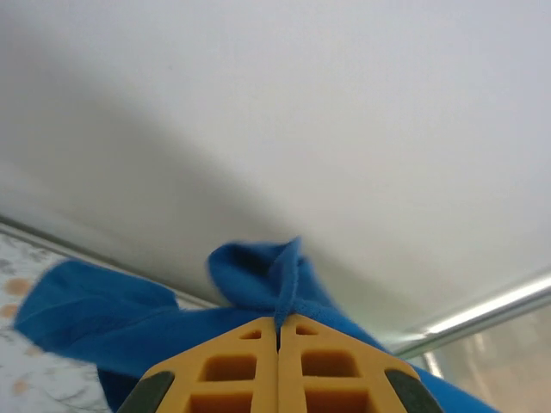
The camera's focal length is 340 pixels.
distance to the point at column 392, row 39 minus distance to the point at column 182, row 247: -229 mm
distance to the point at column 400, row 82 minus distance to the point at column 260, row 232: -173 mm
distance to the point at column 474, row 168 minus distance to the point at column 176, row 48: 164 mm
